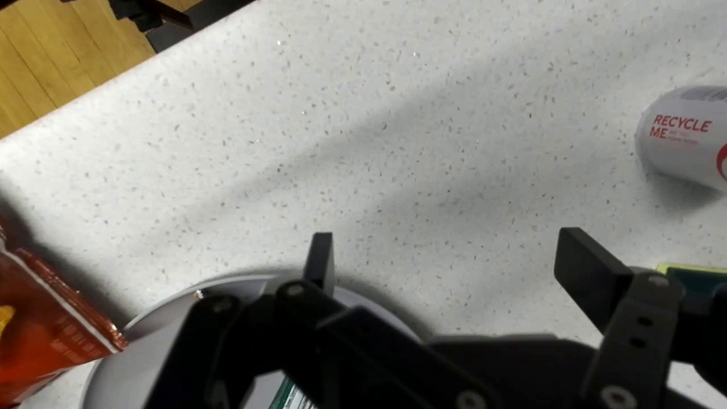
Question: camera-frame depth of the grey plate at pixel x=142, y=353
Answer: Around 290 mm.

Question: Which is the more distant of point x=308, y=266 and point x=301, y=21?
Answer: Point x=301, y=21.

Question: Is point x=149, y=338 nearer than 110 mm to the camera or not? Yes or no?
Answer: No.

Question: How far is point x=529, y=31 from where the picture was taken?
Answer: Around 255 mm.

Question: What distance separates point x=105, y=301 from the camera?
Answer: Around 282 mm.

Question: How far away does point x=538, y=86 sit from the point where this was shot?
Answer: Around 264 mm.

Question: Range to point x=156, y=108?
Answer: Around 252 mm.

